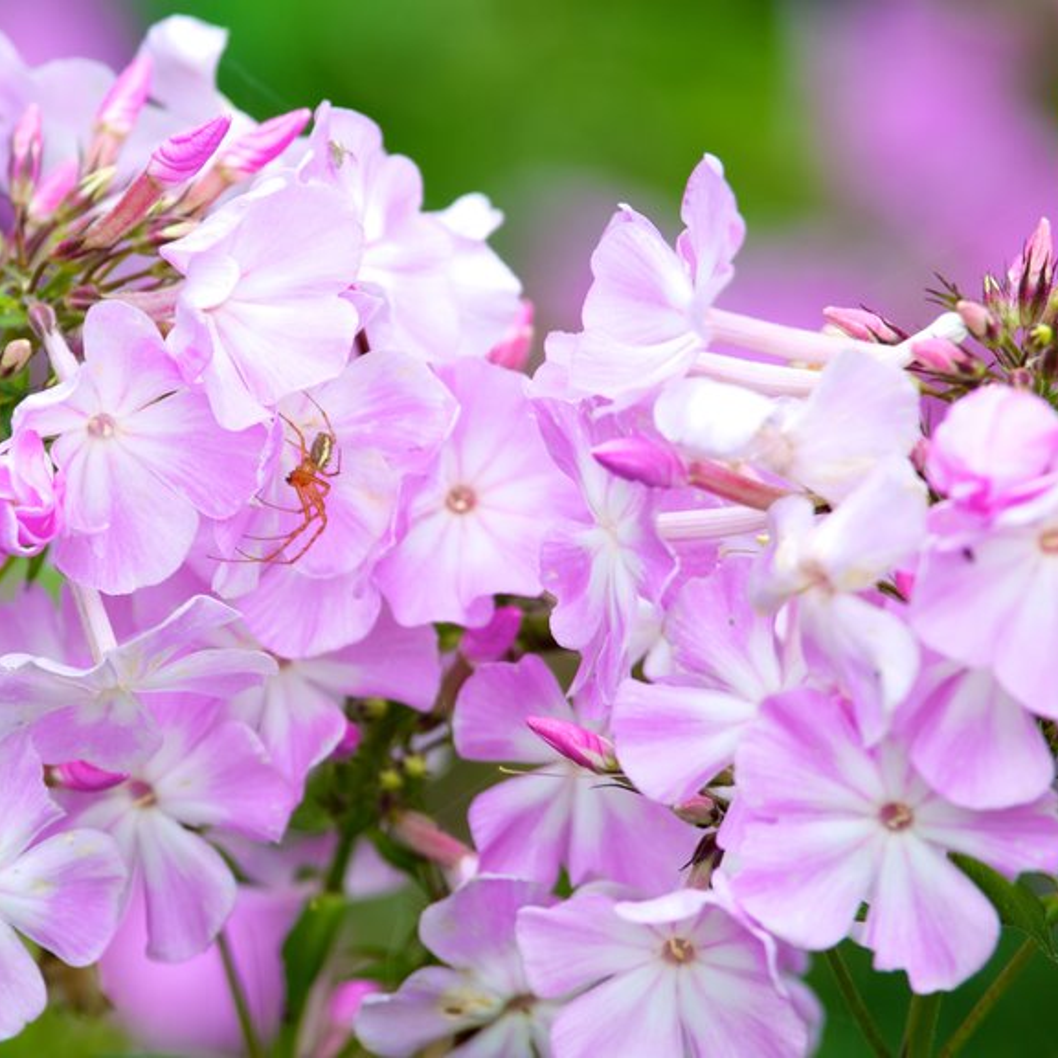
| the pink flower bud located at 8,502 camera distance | 26 centimeters. |
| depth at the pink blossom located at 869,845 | 25 centimeters. |
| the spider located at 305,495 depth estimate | 28 centimeters. |
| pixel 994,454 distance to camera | 24 centimeters. |
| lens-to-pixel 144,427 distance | 27 centimeters. |
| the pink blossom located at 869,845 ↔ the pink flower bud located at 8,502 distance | 7 centimeters. |
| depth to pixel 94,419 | 27 centimeters. |
